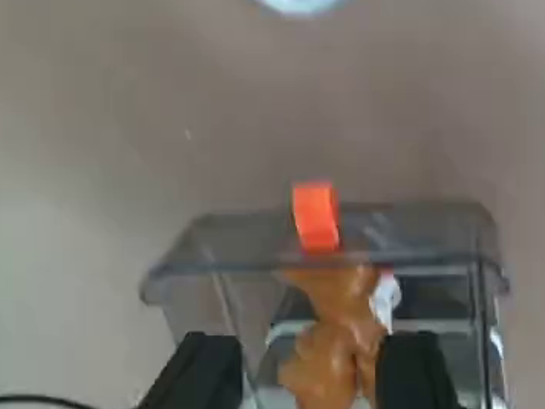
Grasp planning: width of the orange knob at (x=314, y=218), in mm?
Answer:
15 mm
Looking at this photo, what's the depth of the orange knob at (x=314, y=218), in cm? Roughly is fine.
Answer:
21 cm
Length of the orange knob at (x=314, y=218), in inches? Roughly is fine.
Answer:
1 in
